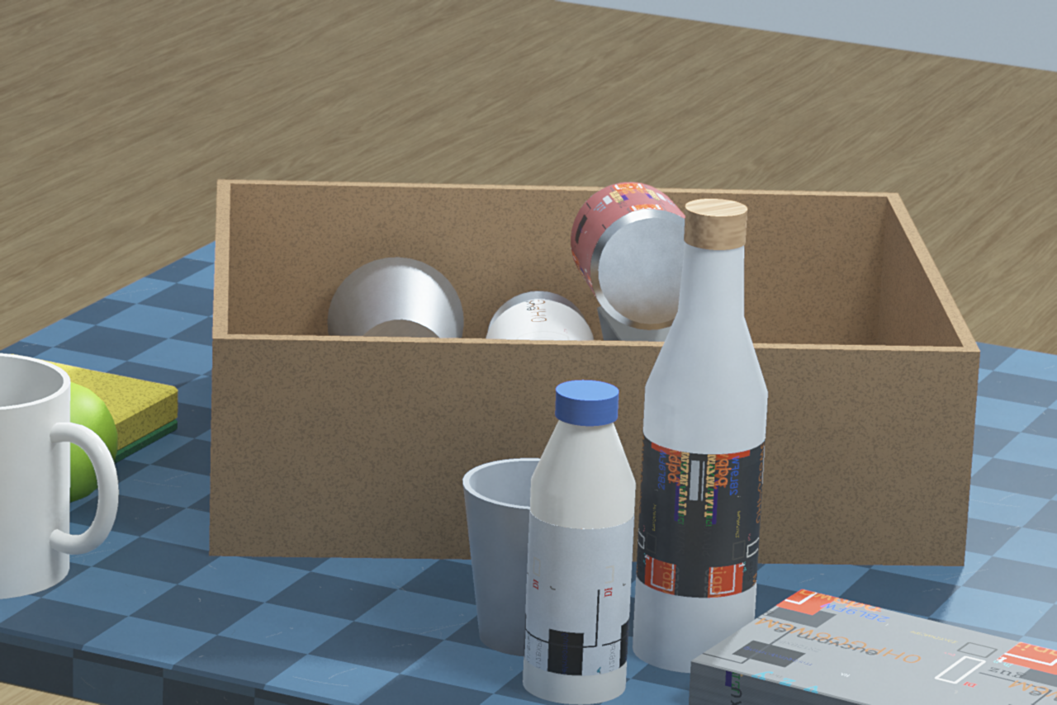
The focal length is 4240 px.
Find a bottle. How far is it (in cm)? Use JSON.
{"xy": [580, 553], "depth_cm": 202.6}
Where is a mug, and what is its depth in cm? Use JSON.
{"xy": [43, 477], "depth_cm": 214.7}
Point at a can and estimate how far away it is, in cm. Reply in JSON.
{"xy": [632, 253], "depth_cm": 227.9}
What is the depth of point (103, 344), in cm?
255.2
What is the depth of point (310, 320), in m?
2.491
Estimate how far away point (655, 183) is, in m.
6.078
